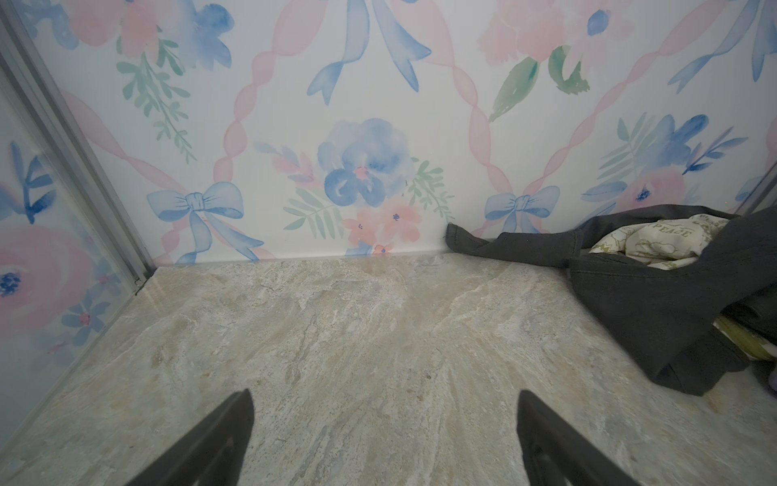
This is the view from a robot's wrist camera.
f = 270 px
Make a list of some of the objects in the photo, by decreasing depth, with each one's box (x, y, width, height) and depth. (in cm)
- white patterned cloth: [590, 214, 138, 56]; 41.6 cm
- dark gray cloth garment: [446, 205, 331, 190]; 33.2 cm

